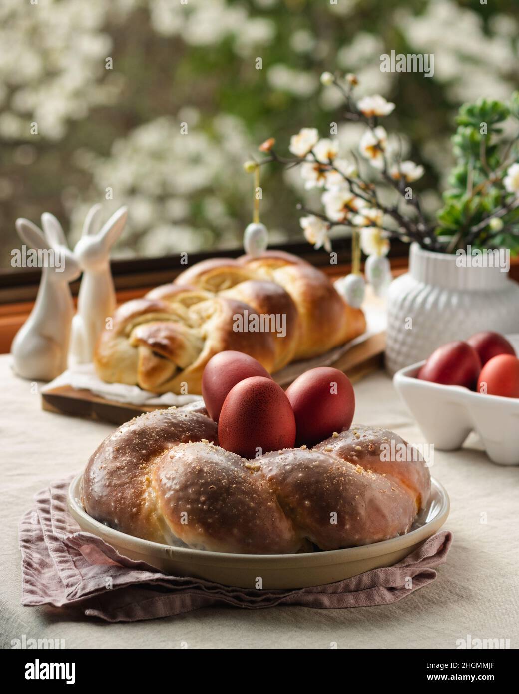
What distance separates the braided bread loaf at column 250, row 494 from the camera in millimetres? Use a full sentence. The braided bread loaf at column 250, row 494 lies at roughly 708 millimetres from the camera.
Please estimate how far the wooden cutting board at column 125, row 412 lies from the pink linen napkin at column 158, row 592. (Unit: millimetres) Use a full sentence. As the crow flies, the wooden cutting board at column 125, row 412 to the pink linen napkin at column 158, row 592 is 333 millimetres.
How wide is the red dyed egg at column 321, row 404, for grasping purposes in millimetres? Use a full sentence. The red dyed egg at column 321, row 404 measures 42 millimetres across.
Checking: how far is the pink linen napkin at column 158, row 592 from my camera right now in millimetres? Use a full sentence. From the viewpoint of this photo, the pink linen napkin at column 158, row 592 is 716 millimetres away.
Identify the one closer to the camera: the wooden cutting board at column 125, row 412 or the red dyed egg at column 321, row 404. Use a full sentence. From the camera's viewpoint, the closer of the wooden cutting board at column 125, row 412 and the red dyed egg at column 321, row 404 is the red dyed egg.
